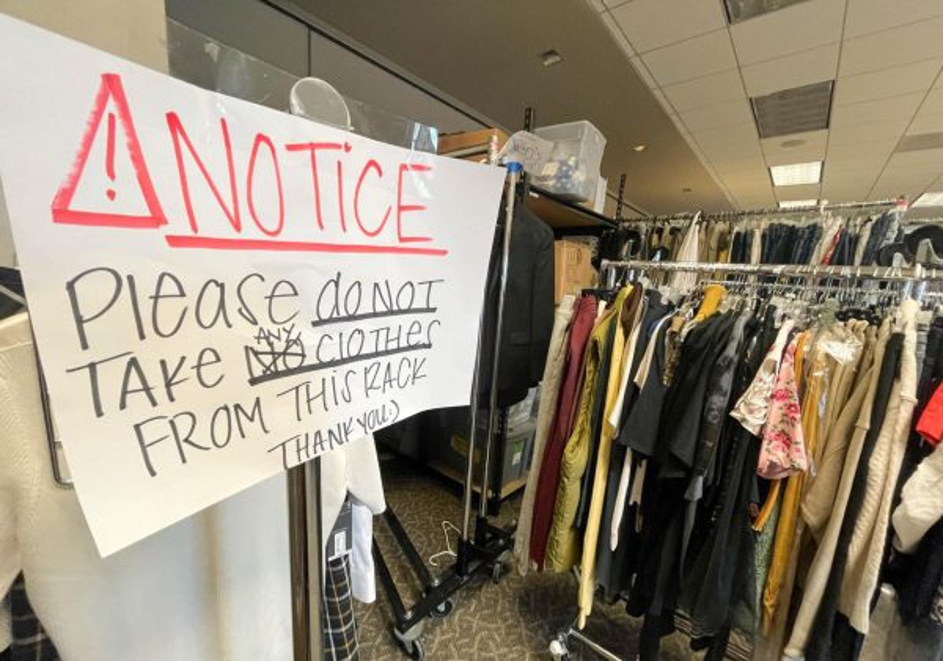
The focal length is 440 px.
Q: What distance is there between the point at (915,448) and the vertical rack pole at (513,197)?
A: approx. 47.0 in
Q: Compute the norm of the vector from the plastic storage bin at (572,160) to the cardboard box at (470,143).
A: approx. 16.6 in
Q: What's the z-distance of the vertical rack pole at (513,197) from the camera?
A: approx. 55.8 in
